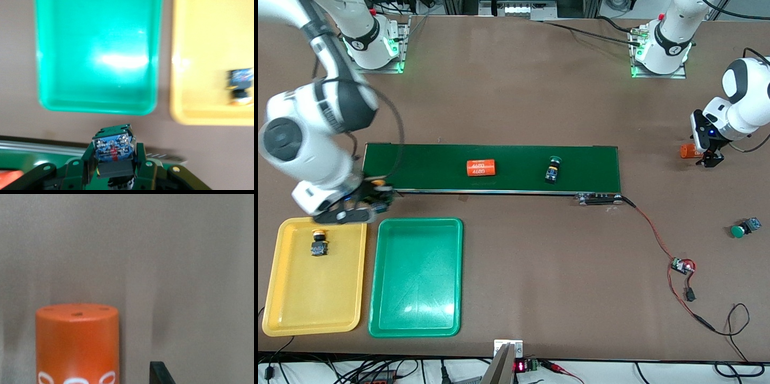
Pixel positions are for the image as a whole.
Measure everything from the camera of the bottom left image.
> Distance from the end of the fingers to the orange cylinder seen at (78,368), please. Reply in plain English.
The gap between the jaw tips and the orange cylinder seen at (78,368) is about 3.7 centimeters.
